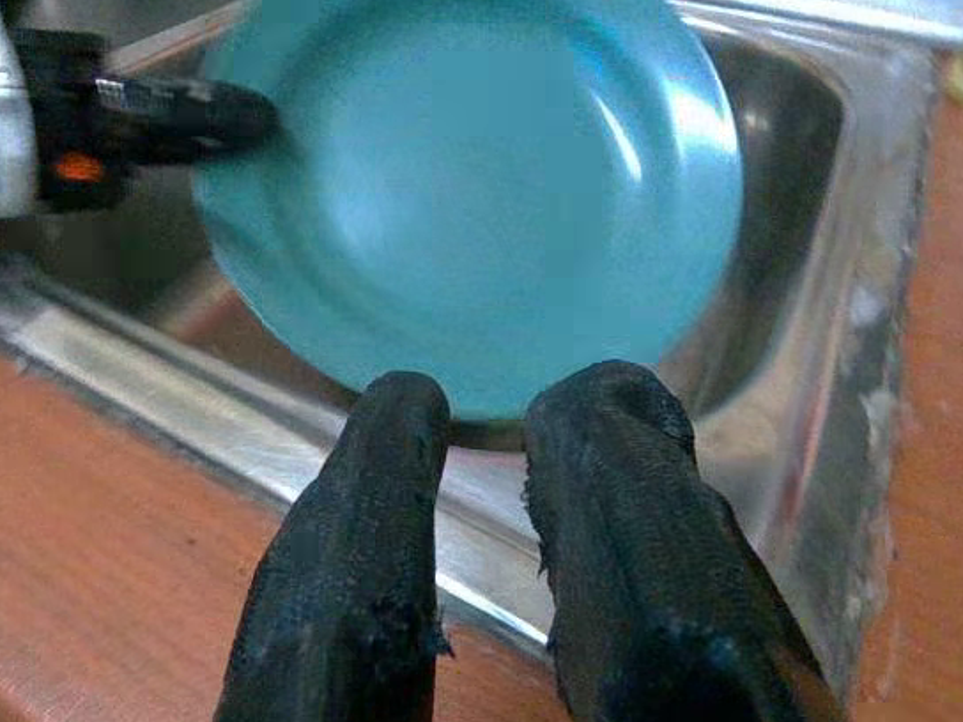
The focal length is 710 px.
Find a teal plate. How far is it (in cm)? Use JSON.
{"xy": [493, 200], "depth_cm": 30.4}
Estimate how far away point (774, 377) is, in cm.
21.0
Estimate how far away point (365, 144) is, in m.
0.309
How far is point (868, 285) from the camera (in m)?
0.244
